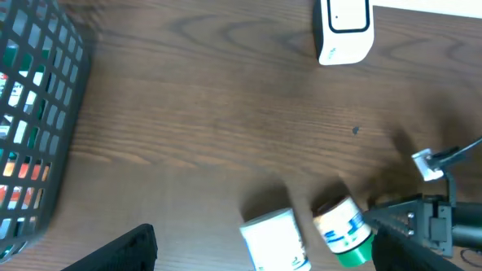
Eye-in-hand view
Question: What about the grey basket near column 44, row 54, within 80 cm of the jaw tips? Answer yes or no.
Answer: Yes.

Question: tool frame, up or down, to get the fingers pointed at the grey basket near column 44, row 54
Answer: Up.

